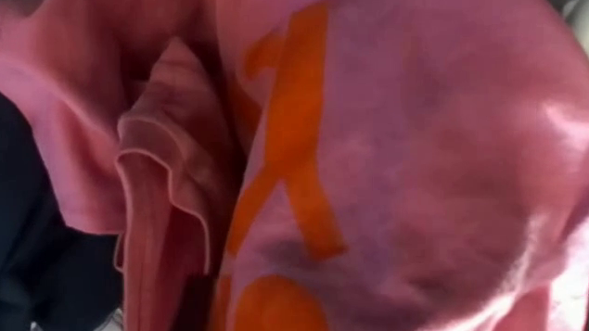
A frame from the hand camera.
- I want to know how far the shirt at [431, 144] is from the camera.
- 183 millimeters
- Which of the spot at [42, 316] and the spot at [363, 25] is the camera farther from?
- the spot at [42, 316]
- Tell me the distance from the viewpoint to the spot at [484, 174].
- 177 millimeters
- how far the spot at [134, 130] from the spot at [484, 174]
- 105 millimeters
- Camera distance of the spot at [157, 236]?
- 211 millimeters
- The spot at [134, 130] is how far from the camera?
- 211 millimeters
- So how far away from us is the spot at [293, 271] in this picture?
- 188 millimeters
